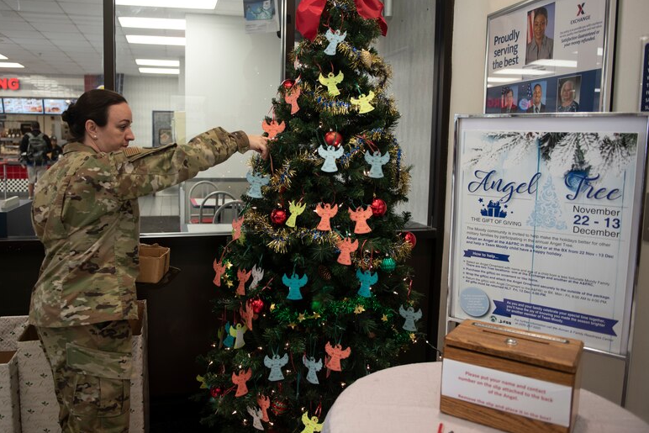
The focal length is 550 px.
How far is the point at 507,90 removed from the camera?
2617mm

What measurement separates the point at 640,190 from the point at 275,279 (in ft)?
4.49

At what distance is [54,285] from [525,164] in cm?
165

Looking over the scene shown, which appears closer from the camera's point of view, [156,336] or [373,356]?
[373,356]

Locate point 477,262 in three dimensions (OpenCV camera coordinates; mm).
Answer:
(560, 170, 2004)

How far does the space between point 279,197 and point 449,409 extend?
1.20 m

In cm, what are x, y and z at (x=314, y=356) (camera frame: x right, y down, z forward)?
(-4, 58, 227)

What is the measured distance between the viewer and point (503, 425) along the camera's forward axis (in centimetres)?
118

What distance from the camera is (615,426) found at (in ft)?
3.92

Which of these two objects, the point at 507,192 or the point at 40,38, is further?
the point at 40,38

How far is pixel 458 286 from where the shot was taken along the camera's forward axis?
2059mm

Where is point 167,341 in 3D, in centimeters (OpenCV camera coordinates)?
(-84, 67, 292)

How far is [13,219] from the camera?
8.77 feet

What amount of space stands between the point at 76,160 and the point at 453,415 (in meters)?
1.41

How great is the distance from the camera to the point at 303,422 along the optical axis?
2.20 m

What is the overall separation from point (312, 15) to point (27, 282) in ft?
6.12

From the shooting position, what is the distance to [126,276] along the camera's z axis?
1914 mm

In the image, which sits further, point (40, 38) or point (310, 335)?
point (40, 38)

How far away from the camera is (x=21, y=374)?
231 cm

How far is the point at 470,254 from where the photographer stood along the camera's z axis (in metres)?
2.02

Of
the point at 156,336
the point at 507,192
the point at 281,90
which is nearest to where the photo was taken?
the point at 507,192

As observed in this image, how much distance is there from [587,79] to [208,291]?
2.06m

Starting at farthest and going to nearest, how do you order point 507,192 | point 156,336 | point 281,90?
point 156,336 > point 281,90 > point 507,192
